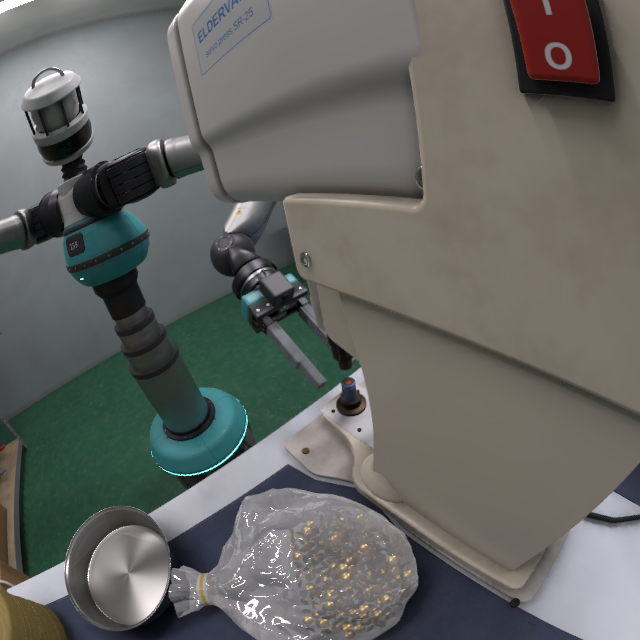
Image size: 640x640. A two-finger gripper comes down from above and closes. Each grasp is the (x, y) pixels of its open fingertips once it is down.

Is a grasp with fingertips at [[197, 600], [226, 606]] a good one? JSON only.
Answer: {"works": true}

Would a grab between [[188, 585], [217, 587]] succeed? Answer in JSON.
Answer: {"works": false, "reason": "blocked"}

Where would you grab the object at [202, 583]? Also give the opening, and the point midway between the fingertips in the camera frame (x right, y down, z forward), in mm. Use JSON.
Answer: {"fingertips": [[195, 596], [230, 601]], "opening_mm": 38, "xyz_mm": [-102, 264, 196]}

